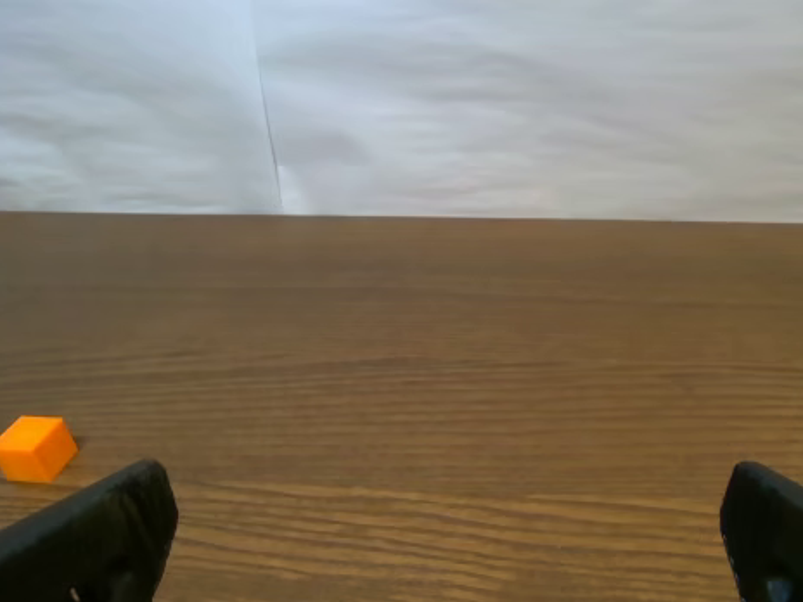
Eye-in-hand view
Horizontally, the orange cube at (32, 450) is offset from the gripper to the left.
The distance from the camera to the orange cube at (32, 450) is 31.1 centimeters.
